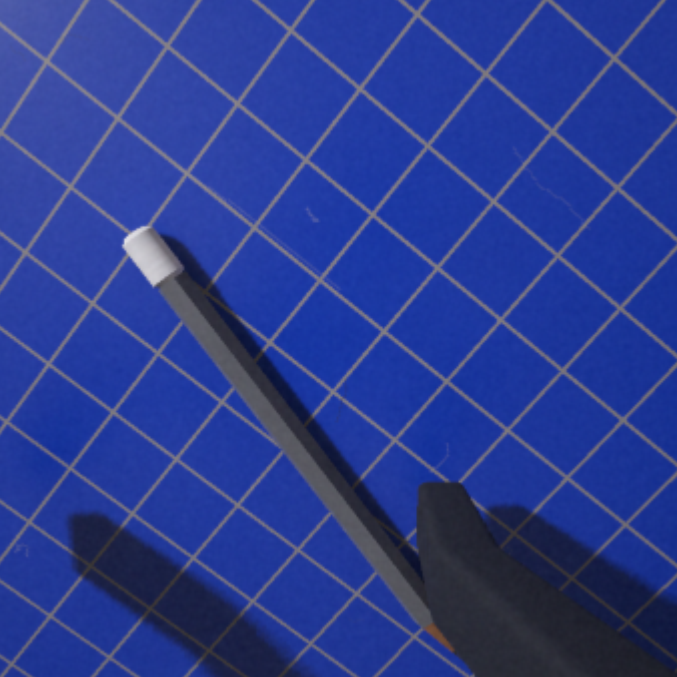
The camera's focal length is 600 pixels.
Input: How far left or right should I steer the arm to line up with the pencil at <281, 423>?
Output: 1.6 cm right
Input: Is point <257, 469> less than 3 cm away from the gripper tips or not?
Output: yes
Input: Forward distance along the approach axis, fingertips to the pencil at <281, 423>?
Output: 0.7 cm
